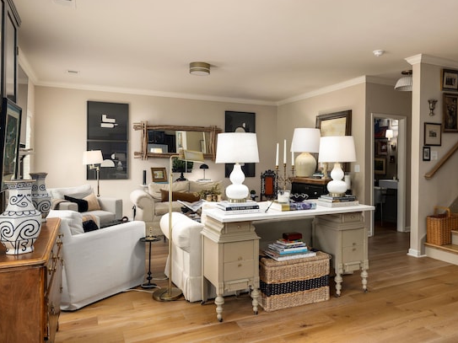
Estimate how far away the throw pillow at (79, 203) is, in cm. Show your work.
Edge pixels: (63, 198), (88, 203)
True span: about 35.1 cm
Span in pixels = sqrt((88 - 63)^2 + (203 - 198)^2) = 25 px
Focal length: about 360 px
Depth = focal length * true span / span in pixels = 360 * 35.1 / 25 = 505.4 cm
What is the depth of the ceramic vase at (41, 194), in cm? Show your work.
Edge pixels: (38, 172), (43, 221)
True span: about 33.1 cm
Span in pixels = sqrt((43 - 38)^2 + (221 - 172)^2) = 49 px
Depth = focal length * true span / span in pixels = 360 * 33.1 / 49 = 243.2 cm
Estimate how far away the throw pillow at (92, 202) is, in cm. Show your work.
Edge pixels: (92, 193), (99, 210)
True span: about 28.0 cm
Span in pixels = sqrt((99 - 92)^2 + (210 - 193)^2) = 18 px
Depth = focal length * true span / span in pixels = 360 * 28.0 / 18 = 560.0 cm
